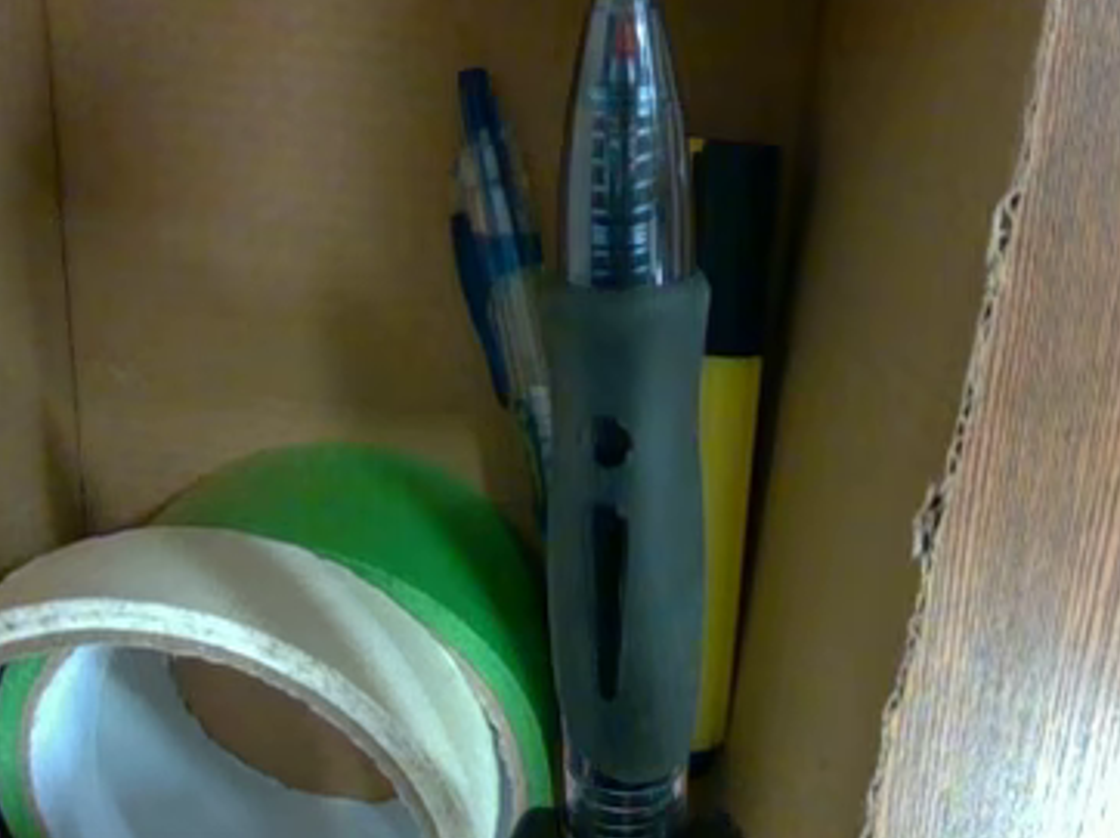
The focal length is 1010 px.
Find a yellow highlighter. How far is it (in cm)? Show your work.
Position in the image: (734, 177)
Edges: (734, 143), (734, 663)
Size in the image = 663 - 143 = 520 px
Real size ≈ 9.1 cm
Distance = focal length * real size / size in the image = 1010 * 9.1 / 520 = 17.7 cm
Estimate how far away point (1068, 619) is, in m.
0.212
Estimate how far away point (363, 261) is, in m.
0.182
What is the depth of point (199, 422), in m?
0.191
